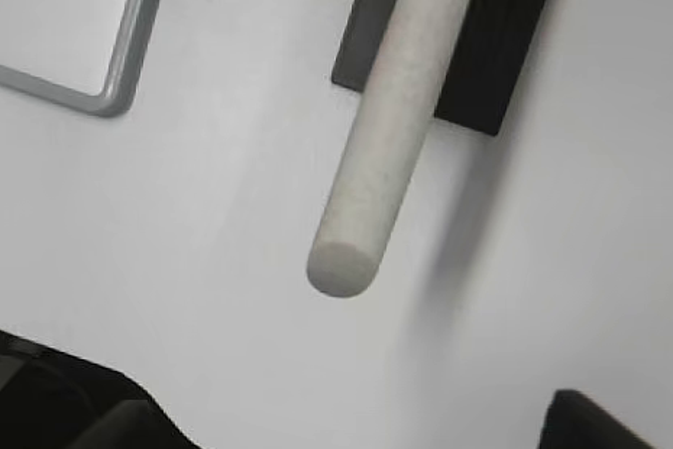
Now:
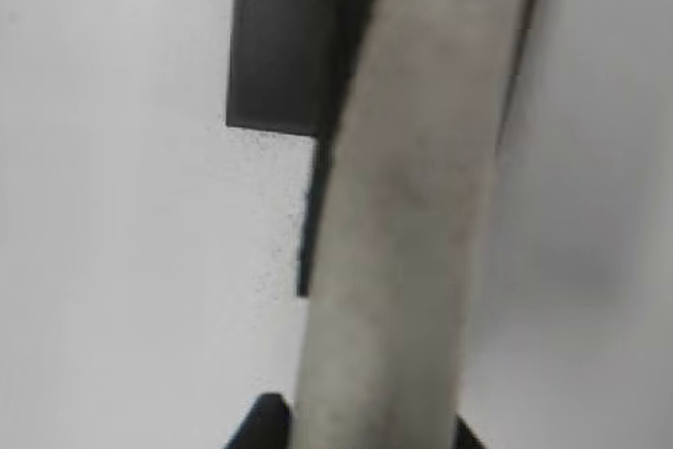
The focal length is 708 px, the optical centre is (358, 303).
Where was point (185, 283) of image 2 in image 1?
[275, 181]
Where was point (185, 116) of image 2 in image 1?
[305, 69]
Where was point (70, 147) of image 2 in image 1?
[228, 76]
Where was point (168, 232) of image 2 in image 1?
[273, 143]
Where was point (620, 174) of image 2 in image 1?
[573, 157]
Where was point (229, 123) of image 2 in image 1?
[332, 80]
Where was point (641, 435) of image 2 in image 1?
[574, 365]
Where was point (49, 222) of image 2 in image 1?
[200, 122]
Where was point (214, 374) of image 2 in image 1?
[276, 255]
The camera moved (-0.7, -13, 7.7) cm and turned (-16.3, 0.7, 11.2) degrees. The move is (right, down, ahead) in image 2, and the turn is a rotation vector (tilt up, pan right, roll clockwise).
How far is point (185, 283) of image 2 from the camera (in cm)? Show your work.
Same point in image 1: (275, 181)
Lens distortion: small
Corrected for the turn = (275, 181) rotated by (16.3, -0.7, -11.2) degrees = (213, -20)
Disparity in y = -20 - 283 = -303 px
Pixels from centre = -20 - 303 = -323 px
Depth = (focal length · move down - pixels from centre · move ahead) / disparity = (708 · (-13) - (-323) · 7.7) / (-303) = (-9204 - (-2487.1)) / (-303) = -6716.9 / (-303) = 22.2 cm
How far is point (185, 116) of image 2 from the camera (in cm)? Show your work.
Same point in image 1: (305, 69)
Lens distortion: small
Corrected for the turn = (305, 69) rotated by (16.3, -0.7, -11.2) degrees = (215, -165)
Disparity in y = -165 - 116 = -281 px
Pixels from centre = -165 - 303 = -468 px
Depth = (focal length · move down - pixels from centre · move ahead) / disparity = (708 · (-13) - (-468) · 7.7) / (-281) = (-9204 - (-3603.6)) / (-281) = -5600.4 / (-281) = 19.9 cm
